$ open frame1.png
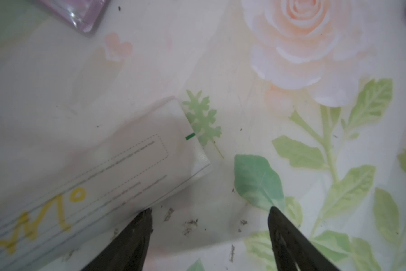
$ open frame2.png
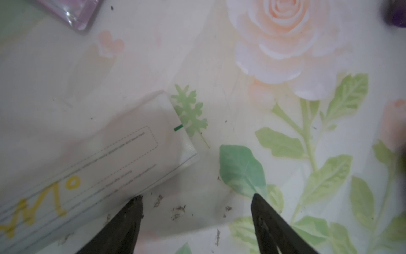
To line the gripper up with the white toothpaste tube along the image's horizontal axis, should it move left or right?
left
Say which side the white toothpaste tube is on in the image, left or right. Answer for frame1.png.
left
